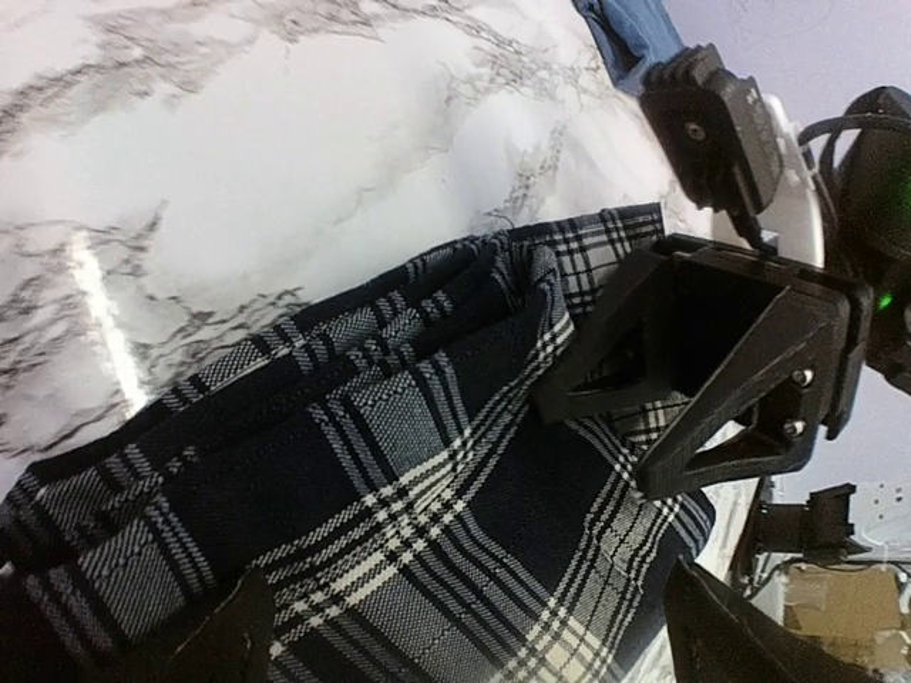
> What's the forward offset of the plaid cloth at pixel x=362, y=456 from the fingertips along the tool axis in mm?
36
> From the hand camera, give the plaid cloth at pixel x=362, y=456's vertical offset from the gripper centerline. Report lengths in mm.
up by 12
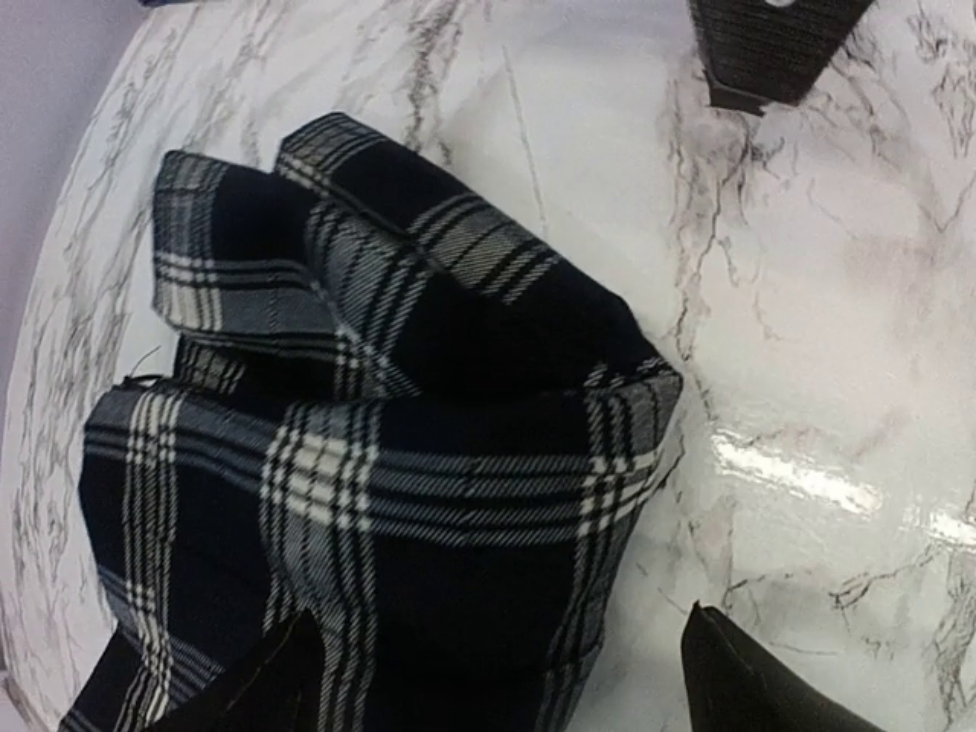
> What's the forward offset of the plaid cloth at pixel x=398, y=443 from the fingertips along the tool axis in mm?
28
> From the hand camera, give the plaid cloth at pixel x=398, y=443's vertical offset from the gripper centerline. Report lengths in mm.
up by 30
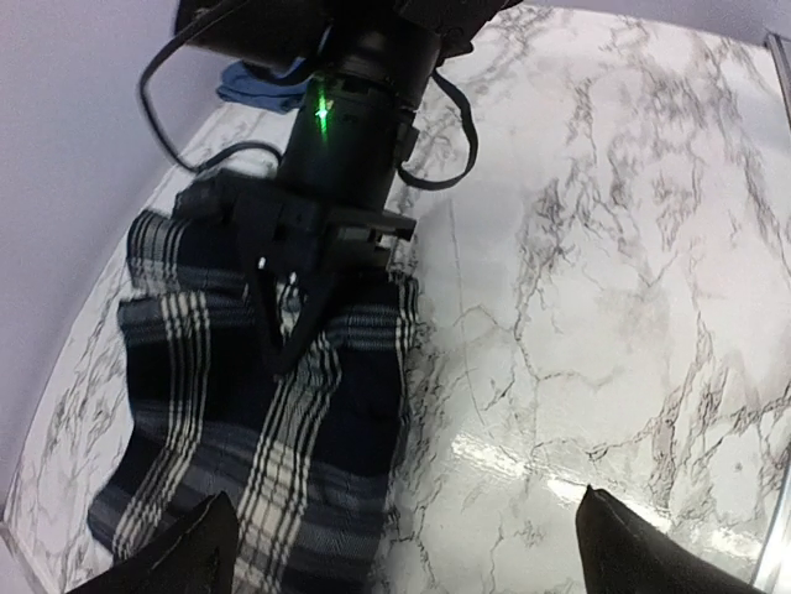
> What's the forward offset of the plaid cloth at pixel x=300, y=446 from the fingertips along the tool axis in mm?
92
